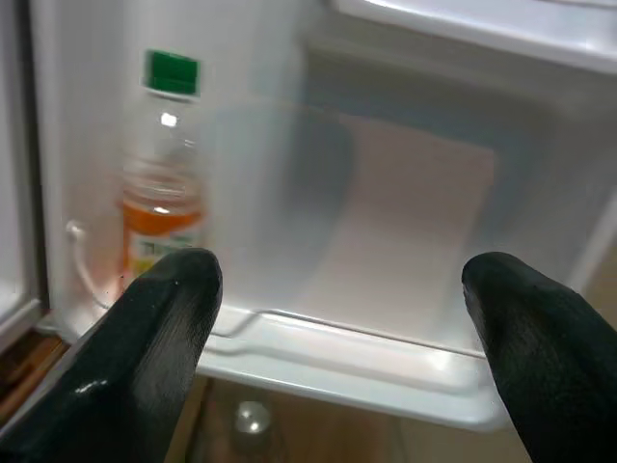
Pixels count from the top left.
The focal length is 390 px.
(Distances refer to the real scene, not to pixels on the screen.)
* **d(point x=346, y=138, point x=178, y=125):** 10.4 centimetres.
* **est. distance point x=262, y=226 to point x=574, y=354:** 23.4 centimetres.
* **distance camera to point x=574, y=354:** 6.4 centimetres.
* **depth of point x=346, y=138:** 25.5 centimetres.
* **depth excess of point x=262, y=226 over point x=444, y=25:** 10.5 centimetres.
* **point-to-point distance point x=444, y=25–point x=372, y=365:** 22.1 centimetres.
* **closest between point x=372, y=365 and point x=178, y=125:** Point x=178, y=125.
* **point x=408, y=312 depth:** 30.5 centimetres.
